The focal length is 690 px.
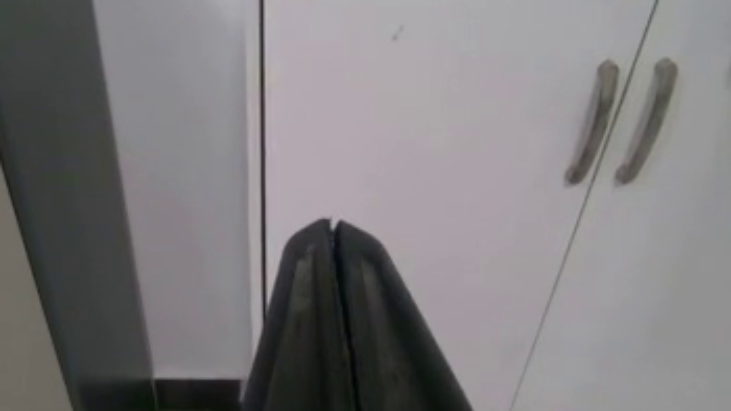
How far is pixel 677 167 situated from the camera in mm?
482

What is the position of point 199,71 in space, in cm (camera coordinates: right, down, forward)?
(-16.1, -12.8, 66.1)

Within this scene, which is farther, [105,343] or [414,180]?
[105,343]

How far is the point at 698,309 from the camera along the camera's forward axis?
57.0cm

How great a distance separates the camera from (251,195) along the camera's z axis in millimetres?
453

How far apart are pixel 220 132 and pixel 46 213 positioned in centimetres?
25.3

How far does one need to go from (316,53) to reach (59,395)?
37.3 cm

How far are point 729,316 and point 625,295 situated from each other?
97 millimetres

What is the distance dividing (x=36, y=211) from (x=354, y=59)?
0.241 meters

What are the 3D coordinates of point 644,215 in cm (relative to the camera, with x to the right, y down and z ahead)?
(19.1, 0.9, 50.3)

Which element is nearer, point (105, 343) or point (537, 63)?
point (537, 63)

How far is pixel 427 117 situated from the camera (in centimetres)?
43.2

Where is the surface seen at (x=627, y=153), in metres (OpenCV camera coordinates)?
(0.166, -0.032, 0.470)

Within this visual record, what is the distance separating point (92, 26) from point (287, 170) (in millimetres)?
287

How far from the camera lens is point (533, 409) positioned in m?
0.629

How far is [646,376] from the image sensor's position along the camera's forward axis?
2.014 feet

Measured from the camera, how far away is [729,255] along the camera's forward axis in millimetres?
537

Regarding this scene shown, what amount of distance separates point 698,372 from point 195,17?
0.544 metres

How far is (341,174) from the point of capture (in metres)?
0.447

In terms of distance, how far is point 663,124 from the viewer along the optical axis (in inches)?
18.07
